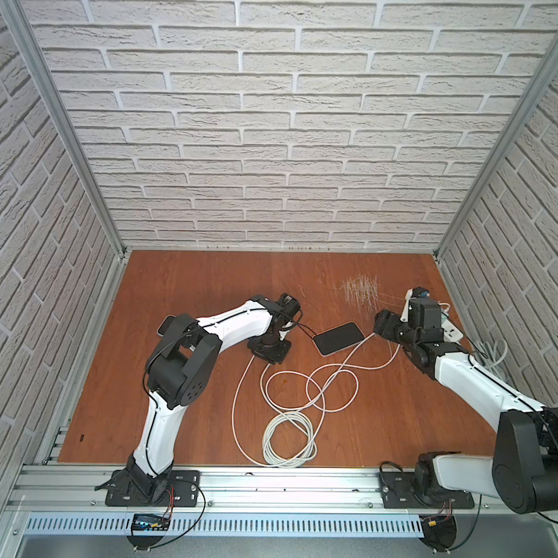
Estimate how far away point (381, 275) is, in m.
1.166
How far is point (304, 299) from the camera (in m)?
1.098
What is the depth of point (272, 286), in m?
1.130
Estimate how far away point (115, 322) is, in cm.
104.0
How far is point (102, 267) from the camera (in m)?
1.161
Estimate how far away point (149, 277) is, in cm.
116.1
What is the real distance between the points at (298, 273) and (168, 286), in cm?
44.3
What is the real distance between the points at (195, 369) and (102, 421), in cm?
46.6
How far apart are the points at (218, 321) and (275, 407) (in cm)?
38.0
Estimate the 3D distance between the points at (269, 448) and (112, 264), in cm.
85.3
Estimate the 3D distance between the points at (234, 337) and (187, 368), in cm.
11.8
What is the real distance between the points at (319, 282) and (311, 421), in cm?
46.3
